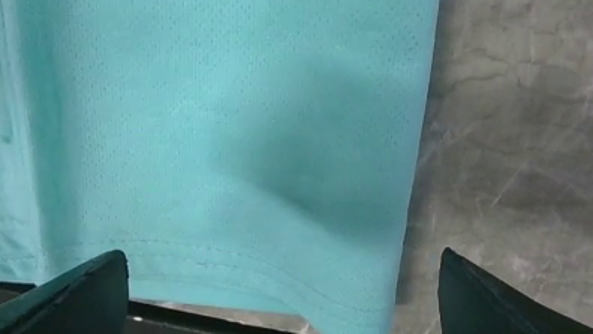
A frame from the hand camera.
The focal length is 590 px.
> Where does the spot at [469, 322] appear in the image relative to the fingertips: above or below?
In the image, the spot at [469, 322] is below the fingertips.
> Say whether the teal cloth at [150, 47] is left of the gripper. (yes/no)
yes
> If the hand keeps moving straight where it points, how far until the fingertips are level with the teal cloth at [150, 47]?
About 0.058m along the axis.
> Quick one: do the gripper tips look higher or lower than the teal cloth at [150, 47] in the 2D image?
In the 2D image, the gripper tips appear lower than the teal cloth at [150, 47].
